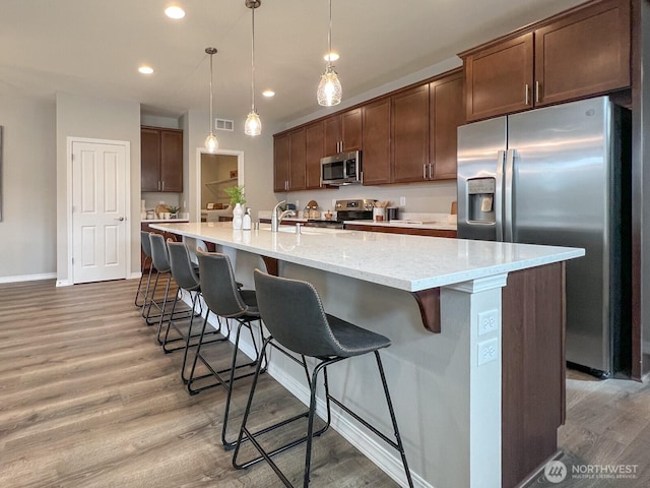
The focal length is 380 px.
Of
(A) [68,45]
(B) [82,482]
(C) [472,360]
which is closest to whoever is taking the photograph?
(C) [472,360]

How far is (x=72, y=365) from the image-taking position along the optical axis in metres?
2.64

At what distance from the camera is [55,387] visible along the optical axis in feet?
7.61

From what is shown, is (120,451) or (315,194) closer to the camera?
(120,451)

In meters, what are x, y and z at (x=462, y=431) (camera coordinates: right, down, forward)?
(0.45, 0.61, 1.25)

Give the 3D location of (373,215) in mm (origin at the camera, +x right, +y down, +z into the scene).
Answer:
(633, -380, 5008)

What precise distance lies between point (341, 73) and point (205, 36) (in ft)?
5.21

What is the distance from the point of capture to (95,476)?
1552mm

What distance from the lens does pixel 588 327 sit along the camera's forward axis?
246cm

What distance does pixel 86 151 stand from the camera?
17.7 ft

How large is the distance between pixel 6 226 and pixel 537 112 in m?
6.85

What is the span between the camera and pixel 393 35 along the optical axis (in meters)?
3.46

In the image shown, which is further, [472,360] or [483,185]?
[483,185]

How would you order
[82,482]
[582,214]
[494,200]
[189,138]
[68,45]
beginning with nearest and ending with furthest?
[82,482] < [582,214] < [494,200] < [68,45] < [189,138]

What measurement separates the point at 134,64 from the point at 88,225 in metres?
2.53

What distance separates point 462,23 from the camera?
3260mm

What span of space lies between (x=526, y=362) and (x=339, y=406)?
78cm

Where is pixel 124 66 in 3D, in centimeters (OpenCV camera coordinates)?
(-222, -196, 422)

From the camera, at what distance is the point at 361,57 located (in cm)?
395

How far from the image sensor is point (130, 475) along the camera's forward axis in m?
1.56

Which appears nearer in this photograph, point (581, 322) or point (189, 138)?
point (581, 322)

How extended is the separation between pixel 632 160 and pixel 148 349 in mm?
3554

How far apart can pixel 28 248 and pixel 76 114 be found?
7.15 feet
